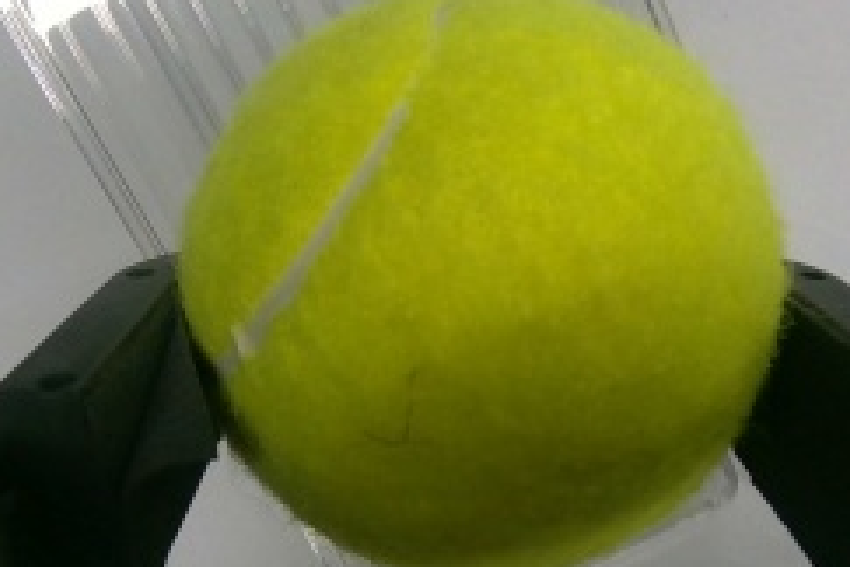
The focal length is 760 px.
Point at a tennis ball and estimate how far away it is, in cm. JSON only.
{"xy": [480, 250], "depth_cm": 6.4}
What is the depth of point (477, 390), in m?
0.066
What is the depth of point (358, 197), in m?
0.066
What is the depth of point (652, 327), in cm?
6.7
